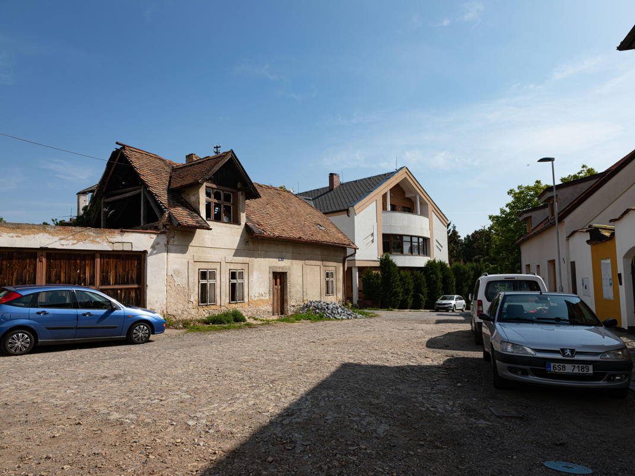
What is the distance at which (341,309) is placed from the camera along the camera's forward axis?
908 inches

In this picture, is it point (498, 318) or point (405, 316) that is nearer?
point (498, 318)

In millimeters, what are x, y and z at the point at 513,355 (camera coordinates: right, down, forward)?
(2709, 1627, 6358)

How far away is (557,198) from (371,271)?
13.5 meters

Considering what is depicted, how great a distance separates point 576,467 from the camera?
4148mm

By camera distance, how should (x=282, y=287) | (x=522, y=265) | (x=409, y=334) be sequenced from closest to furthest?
(x=409, y=334), (x=282, y=287), (x=522, y=265)

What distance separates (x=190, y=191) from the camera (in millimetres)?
18463

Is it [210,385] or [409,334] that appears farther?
[409,334]

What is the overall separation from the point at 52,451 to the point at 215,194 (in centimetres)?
1552

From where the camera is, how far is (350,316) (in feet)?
75.3

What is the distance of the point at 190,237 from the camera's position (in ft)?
57.0

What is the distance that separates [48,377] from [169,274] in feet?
29.2

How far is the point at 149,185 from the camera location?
17450 mm

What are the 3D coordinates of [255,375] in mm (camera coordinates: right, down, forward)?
(-1052, 2341, 7814)

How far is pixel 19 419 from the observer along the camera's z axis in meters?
5.40

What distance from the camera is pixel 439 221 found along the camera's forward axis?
42.2 meters

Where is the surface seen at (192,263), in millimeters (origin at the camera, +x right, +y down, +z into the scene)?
(-4728, 957, 17399)

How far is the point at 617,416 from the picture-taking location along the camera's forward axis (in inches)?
224

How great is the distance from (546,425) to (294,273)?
57.5 feet

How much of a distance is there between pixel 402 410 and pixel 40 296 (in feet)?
29.3

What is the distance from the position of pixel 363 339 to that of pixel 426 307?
2449 cm

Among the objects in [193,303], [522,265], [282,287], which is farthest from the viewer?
[522,265]

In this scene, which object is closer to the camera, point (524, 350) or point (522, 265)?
point (524, 350)
